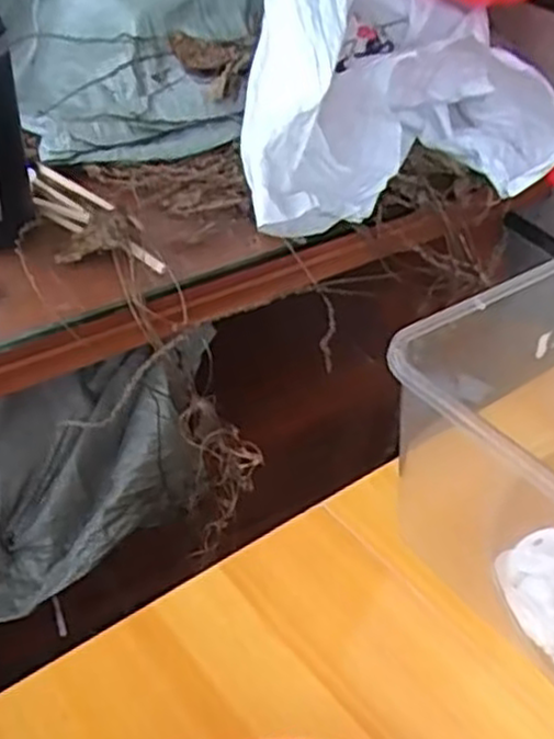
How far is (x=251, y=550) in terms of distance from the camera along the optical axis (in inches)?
18.34

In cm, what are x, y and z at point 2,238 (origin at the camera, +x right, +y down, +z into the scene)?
(-21.2, -10.1, 60.6)

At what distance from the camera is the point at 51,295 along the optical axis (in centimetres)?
58.5

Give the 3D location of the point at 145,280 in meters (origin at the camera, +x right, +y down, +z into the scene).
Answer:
(-0.101, -0.068, 0.609)

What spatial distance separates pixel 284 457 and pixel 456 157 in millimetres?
354

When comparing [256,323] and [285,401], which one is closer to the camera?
[256,323]

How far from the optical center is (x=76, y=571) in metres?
0.644

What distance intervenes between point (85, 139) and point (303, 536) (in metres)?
0.451

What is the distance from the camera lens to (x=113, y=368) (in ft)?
2.327

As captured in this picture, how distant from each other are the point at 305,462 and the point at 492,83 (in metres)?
0.422

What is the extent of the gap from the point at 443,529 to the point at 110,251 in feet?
1.055

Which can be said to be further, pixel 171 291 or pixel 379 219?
pixel 379 219

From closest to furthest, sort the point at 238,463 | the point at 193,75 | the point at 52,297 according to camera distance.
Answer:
the point at 52,297 < the point at 238,463 < the point at 193,75

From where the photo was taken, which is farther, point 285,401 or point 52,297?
point 285,401

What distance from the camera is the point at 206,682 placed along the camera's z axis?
1.318 feet

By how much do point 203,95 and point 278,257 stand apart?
0.217 meters

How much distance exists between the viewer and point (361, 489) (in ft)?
1.677

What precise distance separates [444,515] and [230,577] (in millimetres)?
138

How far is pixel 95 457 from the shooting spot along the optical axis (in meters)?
0.696

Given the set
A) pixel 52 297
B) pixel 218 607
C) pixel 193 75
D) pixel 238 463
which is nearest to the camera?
pixel 218 607

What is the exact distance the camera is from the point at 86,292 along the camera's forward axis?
23.75 inches

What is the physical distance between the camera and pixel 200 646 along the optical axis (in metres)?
0.413

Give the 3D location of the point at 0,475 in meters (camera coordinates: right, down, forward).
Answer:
(-0.239, 0.092, 0.672)
